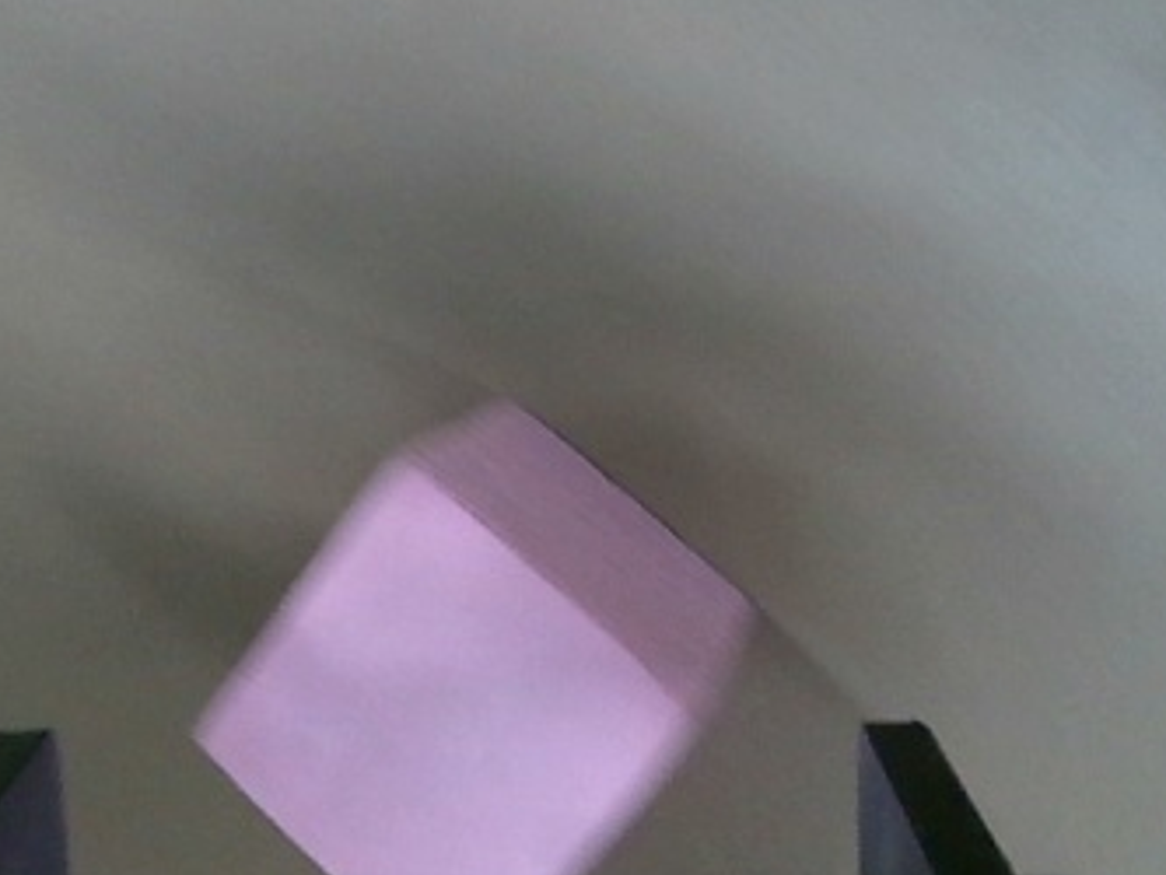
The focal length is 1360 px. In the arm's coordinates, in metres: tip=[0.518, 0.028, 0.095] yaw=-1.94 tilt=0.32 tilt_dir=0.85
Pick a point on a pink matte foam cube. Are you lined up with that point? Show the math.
Pink matte foam cube: at (495, 663)
Spot straight below the gripper: (549, 656)
Error right in the picture: about -0.009 m
Error up in the picture: about -0.002 m
Picture right, in the arm's axes = (cos(yaw), sin(yaw)) = (cos(-1.94), sin(-1.94)) = (-0.361, -0.933)
Picture up, in the arm's axes = (-sin(yaw), cos(yaw)) = (0.933, -0.361)
Move = error right * picture right + error up * picture up = -0.009 * (-0.361, -0.933) + (-0.002) * (0.933, -0.361) = (0.001, 0.009) m
Target = tip + move = (0.518, 0.028) + (0.001, 0.009) = (0.519, 0.037) m
Distance to move = sqrt(0.001^2 + 0.009^2) = 0.009 m
Lined up (within 0.02 m)? 0.009 < 0.02, so yes
